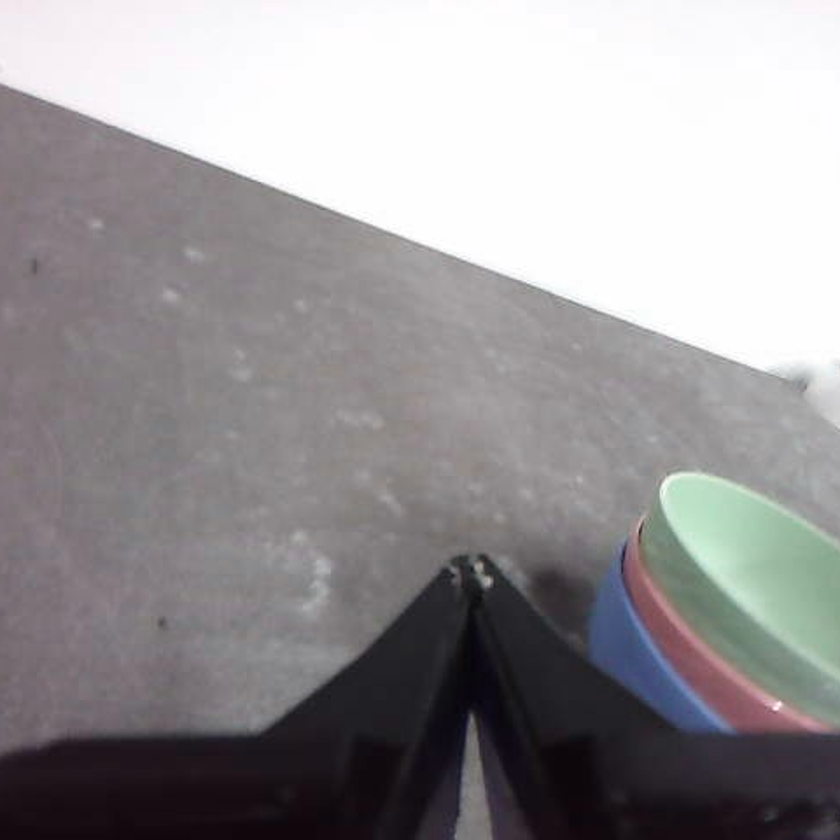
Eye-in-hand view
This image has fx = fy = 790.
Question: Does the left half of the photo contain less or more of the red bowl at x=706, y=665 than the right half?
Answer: less

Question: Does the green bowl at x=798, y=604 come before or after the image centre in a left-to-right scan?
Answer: after

